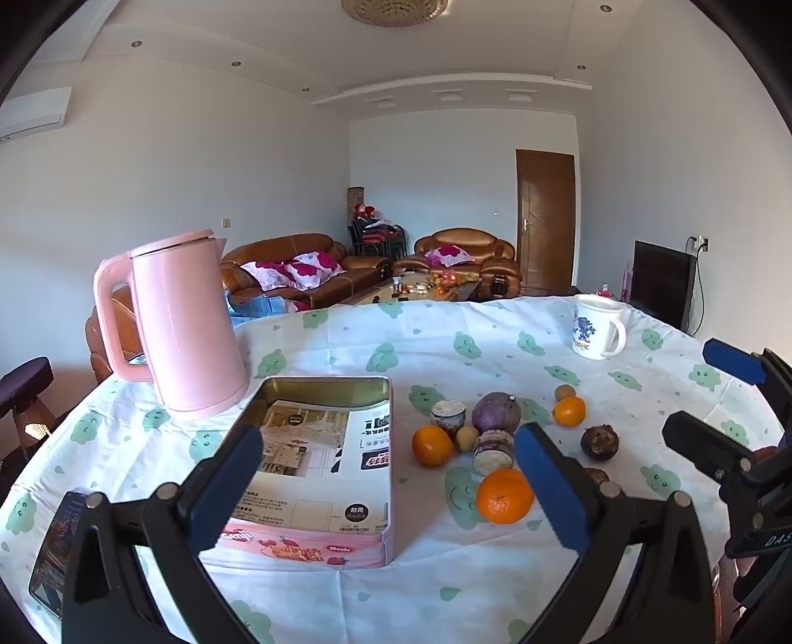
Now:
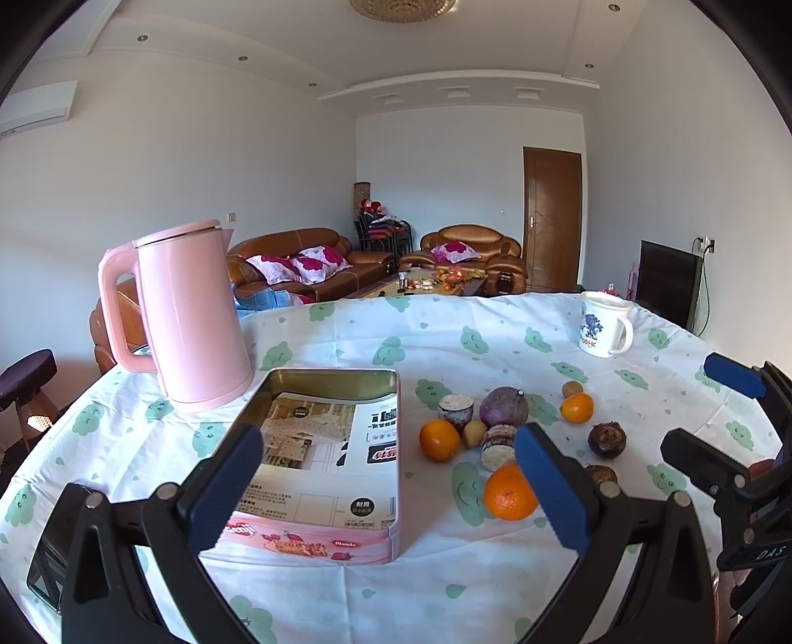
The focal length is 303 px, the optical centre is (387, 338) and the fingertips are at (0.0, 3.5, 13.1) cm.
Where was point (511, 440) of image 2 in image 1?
[503, 444]
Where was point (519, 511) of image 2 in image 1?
[511, 514]
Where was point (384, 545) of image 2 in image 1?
[378, 550]
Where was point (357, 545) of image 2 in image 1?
[352, 550]
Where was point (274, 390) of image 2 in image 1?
[269, 398]
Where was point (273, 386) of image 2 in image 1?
[268, 394]
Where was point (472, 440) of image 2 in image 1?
[464, 445]
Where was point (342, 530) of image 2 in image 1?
[337, 535]
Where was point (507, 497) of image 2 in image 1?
[499, 501]
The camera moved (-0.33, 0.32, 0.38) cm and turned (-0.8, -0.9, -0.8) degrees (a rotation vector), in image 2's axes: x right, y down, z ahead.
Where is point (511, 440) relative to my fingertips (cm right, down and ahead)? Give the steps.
Same point in image 1: (503, 444)
Lens distortion: too large to triangulate
Depth by eye ≈ 23.1 cm
Right of the camera ≈ 10.5 cm
Down from the camera ≈ 8.5 cm
Offset = (right, down, depth) - fingertips = (10.5, 8.5, 23.1) - (0.0, 3.5, 13.1) = (10.5, 5.0, 10.0) cm
Between the fingers? no
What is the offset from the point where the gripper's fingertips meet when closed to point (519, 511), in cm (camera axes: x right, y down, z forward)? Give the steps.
Same point in image 1: (511, 514)
Lens distortion: too large to triangulate
Depth by eye ≈ 17.9 cm
Right of the camera ≈ 9.6 cm
Down from the camera ≈ 12.5 cm
Offset = (right, down, depth) - fingertips = (9.6, 12.5, 17.9) - (0.0, 3.5, 13.1) = (9.6, 9.0, 4.8) cm
Between the fingers? no
